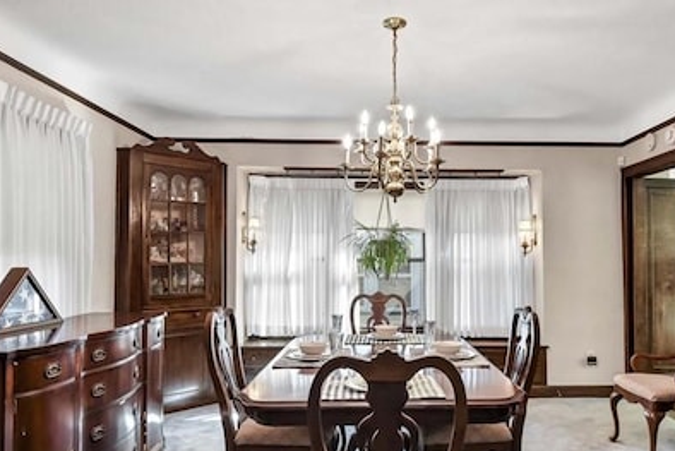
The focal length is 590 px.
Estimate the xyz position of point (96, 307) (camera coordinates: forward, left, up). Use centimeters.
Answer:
(440, 173, -60)

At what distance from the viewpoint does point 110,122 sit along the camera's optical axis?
471 cm

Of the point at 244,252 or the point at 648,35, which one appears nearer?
the point at 648,35

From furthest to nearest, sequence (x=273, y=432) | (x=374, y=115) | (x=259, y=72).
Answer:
(x=374, y=115) → (x=259, y=72) → (x=273, y=432)

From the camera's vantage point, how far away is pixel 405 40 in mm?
3389

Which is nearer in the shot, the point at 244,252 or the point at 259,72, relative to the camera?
the point at 259,72

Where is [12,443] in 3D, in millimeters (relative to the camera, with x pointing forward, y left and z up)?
(2394, 1270, -862)

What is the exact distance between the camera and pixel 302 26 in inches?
128

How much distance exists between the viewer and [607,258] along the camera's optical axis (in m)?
5.31

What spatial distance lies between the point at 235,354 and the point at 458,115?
2866 mm

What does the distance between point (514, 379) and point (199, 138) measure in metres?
3.74

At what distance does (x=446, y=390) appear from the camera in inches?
93.8

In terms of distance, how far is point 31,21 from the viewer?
3.33 meters

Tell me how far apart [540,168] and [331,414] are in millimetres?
3939

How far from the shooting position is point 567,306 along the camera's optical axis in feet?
17.4

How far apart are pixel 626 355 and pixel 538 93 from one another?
2.62 meters

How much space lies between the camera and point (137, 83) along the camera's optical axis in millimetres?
4417

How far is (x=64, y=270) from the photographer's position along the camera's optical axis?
379 centimetres

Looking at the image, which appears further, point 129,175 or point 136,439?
point 129,175

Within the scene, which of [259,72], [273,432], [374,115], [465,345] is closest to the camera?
[273,432]

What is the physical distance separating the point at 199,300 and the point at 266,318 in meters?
0.74

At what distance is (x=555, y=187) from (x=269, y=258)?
9.19 feet

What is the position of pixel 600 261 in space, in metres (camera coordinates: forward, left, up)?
(5.31, -2.48, -0.34)
